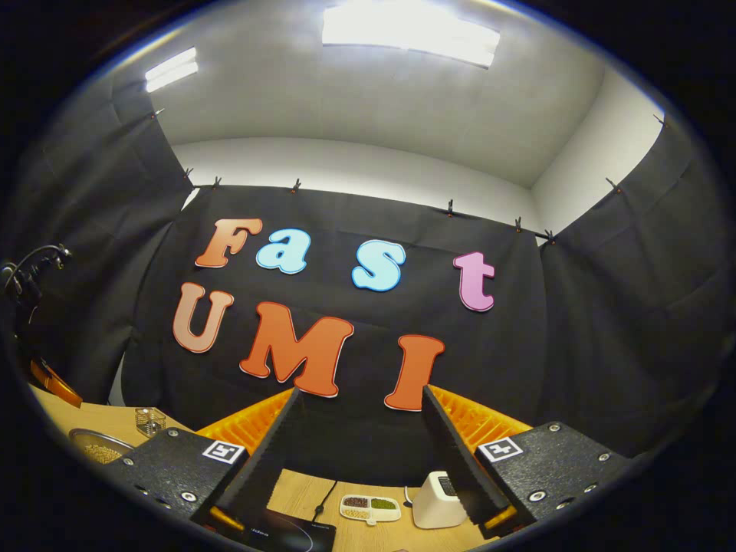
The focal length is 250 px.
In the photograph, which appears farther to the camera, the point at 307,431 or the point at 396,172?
the point at 396,172

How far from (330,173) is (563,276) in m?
1.737

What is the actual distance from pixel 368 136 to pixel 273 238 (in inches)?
64.86

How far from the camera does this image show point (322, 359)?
27.57 inches

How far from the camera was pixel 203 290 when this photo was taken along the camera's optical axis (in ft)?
2.687

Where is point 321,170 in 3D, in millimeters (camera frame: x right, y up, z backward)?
(-355, 963, -1836)

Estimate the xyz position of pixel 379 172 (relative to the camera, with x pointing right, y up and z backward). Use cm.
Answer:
(10.2, 95.3, -188.2)

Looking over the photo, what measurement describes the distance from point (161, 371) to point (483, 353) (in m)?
1.206

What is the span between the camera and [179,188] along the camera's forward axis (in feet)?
3.082

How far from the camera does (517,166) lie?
6.097ft

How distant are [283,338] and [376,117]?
78.64 inches

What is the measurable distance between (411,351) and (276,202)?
0.861m

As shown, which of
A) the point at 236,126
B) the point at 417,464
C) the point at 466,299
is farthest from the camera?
the point at 236,126

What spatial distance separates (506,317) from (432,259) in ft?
1.159

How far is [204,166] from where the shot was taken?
1.793 meters

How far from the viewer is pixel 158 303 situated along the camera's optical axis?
31.18 inches

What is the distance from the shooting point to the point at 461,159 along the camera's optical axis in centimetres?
199.1

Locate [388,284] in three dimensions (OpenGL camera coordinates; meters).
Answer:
(0.066, -0.028, -0.813)

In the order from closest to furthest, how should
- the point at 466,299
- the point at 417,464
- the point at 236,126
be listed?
the point at 417,464, the point at 466,299, the point at 236,126

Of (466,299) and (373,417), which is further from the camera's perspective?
(466,299)

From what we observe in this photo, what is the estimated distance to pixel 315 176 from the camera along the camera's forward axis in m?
1.802

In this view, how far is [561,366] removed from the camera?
64.9 cm

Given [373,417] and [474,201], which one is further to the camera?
[474,201]
